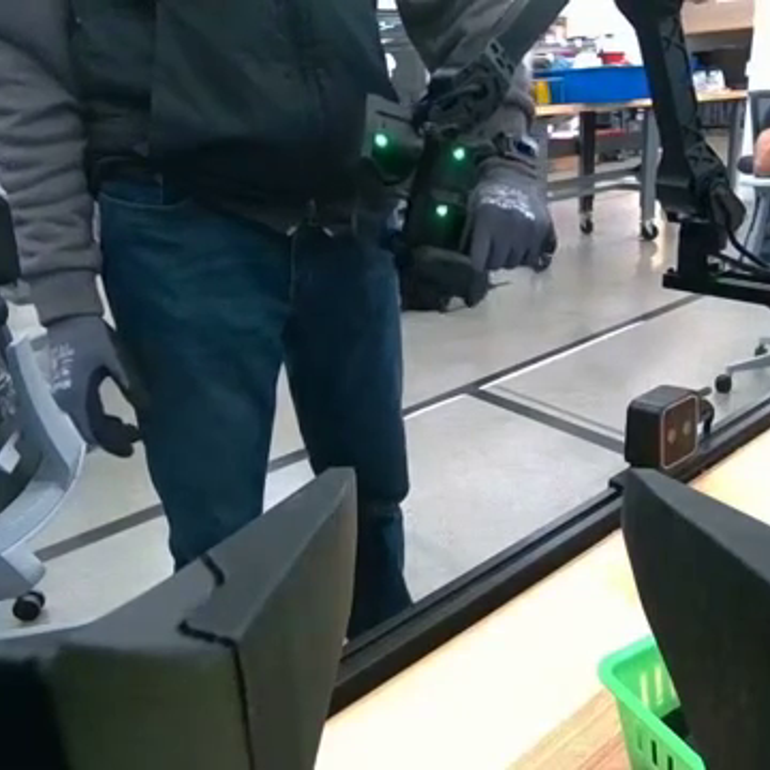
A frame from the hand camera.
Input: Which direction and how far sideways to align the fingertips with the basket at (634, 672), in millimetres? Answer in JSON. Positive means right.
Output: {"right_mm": 70}
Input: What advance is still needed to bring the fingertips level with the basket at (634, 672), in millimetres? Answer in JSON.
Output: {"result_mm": 124}
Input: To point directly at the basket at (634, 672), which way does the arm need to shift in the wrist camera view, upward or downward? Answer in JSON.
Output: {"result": "down"}
